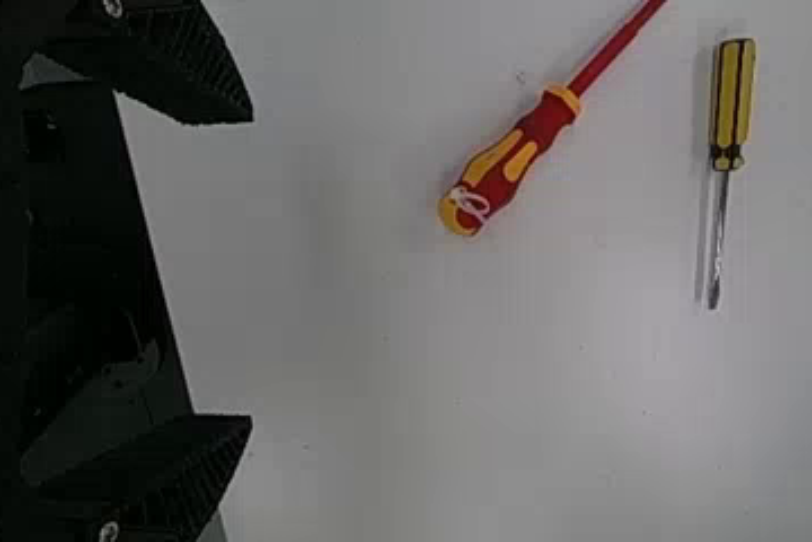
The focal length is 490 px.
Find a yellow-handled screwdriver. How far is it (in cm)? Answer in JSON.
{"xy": [736, 55], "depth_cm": 28.8}
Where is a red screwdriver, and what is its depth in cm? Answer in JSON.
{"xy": [483, 190], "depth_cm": 26.3}
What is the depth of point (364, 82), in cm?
26.3
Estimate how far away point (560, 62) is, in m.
0.284
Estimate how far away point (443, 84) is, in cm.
27.2
